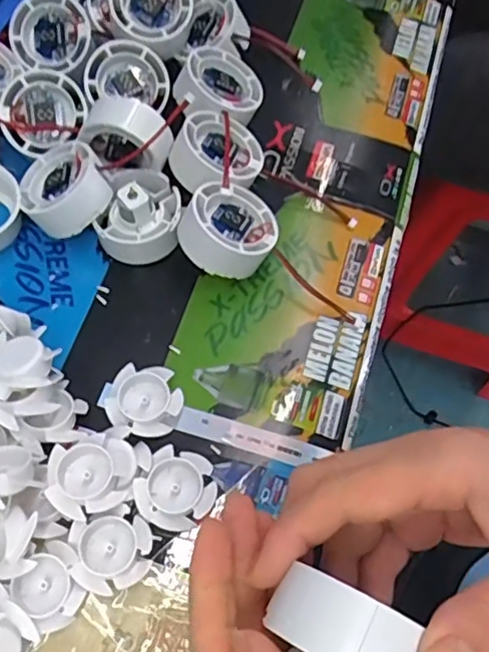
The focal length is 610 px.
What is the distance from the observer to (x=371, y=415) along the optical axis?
43.06 inches

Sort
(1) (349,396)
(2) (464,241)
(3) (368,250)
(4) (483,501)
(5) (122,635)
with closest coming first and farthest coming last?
(4) (483,501)
(5) (122,635)
(1) (349,396)
(3) (368,250)
(2) (464,241)

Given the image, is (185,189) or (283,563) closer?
(283,563)

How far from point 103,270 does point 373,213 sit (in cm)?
17.5

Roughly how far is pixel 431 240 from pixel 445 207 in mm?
75

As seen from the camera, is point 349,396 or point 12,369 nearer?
point 12,369

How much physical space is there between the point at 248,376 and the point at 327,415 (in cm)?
4.9

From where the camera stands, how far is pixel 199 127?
37.7cm

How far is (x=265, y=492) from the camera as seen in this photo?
311 millimetres

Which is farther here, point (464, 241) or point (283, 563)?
point (464, 241)

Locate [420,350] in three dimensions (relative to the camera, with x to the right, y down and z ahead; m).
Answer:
(0.306, 0.044, 1.076)

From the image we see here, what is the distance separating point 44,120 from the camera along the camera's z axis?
37.8 cm

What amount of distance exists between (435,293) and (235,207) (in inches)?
40.02

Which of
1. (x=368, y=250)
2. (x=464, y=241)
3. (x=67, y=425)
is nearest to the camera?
(x=67, y=425)

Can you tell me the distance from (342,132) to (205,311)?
6.48 inches

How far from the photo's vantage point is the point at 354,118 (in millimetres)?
431

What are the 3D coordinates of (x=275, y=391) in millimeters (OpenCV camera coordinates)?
(17, 37, 338)

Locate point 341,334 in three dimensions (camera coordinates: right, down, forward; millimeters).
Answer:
(56, 5, 357)

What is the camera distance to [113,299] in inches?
14.25

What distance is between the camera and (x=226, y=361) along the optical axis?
348 millimetres

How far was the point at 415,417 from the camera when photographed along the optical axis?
110.3 cm

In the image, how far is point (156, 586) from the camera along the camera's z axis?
0.288 meters

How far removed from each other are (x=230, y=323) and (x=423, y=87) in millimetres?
236
